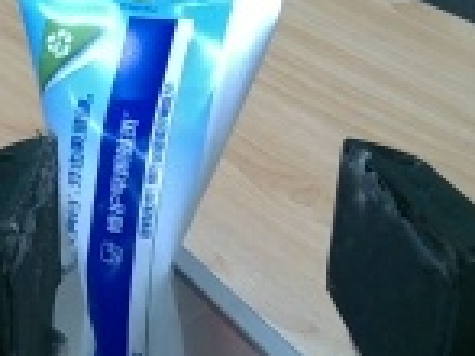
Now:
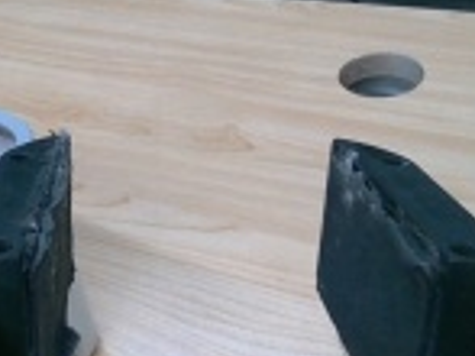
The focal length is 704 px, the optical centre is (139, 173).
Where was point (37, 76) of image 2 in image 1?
[248, 99]
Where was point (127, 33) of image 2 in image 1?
[376, 67]
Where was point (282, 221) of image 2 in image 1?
out of view
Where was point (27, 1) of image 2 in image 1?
out of view
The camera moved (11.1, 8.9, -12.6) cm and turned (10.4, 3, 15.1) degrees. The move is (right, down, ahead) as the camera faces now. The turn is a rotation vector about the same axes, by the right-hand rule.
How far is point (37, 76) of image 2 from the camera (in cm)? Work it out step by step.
In image 1: (248, 99)
Lens distortion: small
With the camera's turn undone = (248, 99) rotated by (-10.4, -3, -15.1) degrees = (204, 205)
Parallax in x = 204 - 37 = 167 px
Pixels from centre = 204 - 139 = 65 px
Depth = (focal length * move right - pixels from centre * move ahead) / parallax = (704 * 11.1 - 65 * (-12.6)) / 167 = (7814.4 - (-819)) / 167 = 8633.4 / 167 = 51.7 cm
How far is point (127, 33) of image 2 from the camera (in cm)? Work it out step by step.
In image 1: (376, 67)
Lens distortion: small
With the camera's turn undone = (376, 67) rotated by (-10.4, -3, -15.1) degrees = (314, 143)
Parallax in x = 314 - 127 = 187 px
Pixels from centre = 314 - 139 = 175 px
Depth = (focal length * move right - pixels from centre * move ahead) / parallax = (704 * 11.1 - 175 * (-12.6)) / 187 = (7814.4 - (-2205)) / 187 = 10019.4 / 187 = 53.6 cm
